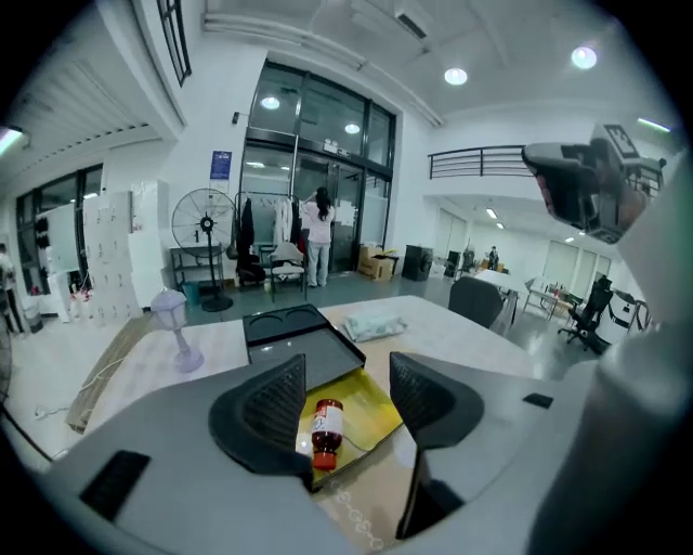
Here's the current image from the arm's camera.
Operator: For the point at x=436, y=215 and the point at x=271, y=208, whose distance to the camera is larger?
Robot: The point at x=436, y=215.
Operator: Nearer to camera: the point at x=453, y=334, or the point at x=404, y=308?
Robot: The point at x=453, y=334.
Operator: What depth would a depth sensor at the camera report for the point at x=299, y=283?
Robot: 10.5 feet.
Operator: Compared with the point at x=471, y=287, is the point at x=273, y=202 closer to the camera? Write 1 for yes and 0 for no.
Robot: 0
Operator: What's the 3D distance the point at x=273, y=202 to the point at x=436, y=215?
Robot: 18.8 feet.
